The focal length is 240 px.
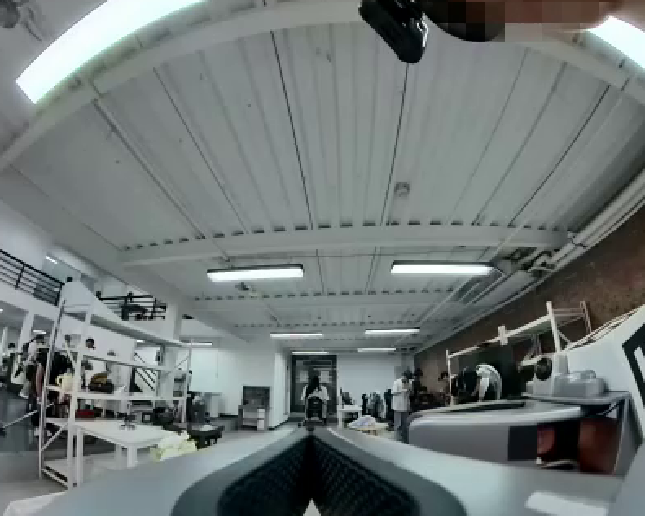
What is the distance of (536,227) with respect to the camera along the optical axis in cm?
260.3

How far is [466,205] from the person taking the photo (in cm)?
241.4

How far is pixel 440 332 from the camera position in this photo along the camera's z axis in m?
5.202

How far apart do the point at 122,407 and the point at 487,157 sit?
7.224m

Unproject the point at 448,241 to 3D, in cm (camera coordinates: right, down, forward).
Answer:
(137.6, -21.5, 259.3)

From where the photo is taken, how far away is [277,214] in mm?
2538

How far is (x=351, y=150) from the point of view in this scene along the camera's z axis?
6.296 ft

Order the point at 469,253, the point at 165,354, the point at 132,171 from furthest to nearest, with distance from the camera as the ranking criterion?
the point at 165,354 → the point at 469,253 → the point at 132,171

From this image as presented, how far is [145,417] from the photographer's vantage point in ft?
8.001

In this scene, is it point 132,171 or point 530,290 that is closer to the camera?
point 132,171

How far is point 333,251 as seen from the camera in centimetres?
318.8

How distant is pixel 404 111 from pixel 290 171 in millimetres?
987

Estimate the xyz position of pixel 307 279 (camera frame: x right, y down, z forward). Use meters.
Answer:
(-0.243, 0.328, 3.868)

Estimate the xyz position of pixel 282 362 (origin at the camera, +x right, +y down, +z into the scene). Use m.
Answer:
(-0.912, 2.347, 5.190)

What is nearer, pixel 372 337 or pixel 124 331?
pixel 124 331

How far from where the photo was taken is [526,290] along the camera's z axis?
3468mm

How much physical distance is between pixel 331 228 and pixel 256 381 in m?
3.943

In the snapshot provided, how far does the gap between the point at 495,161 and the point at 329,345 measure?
4.438m

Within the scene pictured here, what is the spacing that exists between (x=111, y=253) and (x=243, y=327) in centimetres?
306.6

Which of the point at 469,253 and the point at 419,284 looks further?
the point at 419,284

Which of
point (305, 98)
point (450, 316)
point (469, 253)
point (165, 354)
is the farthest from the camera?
point (450, 316)

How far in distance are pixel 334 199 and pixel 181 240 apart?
6.292ft

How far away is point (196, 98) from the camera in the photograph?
1.462 metres
